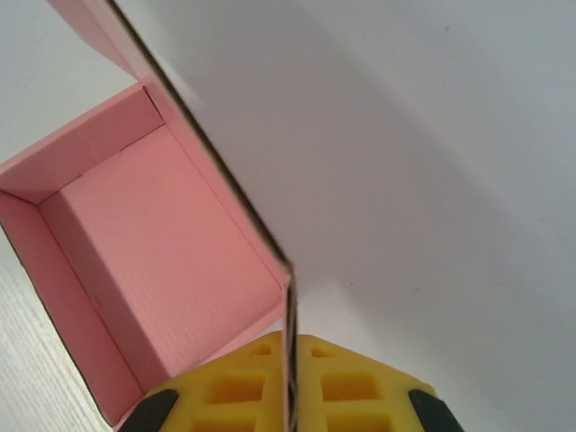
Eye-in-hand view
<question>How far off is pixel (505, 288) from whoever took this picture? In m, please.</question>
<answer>roughly 0.221m</answer>
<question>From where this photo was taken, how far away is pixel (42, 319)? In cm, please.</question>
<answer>roughly 19.5cm</answer>
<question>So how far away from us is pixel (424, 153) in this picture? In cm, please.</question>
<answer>roughly 24.2cm</answer>
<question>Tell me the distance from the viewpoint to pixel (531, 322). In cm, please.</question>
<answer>roughly 21.6cm</answer>
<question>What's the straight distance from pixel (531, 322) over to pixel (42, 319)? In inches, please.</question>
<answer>roughly 11.4in</answer>
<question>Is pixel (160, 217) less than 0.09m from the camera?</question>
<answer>nope</answer>
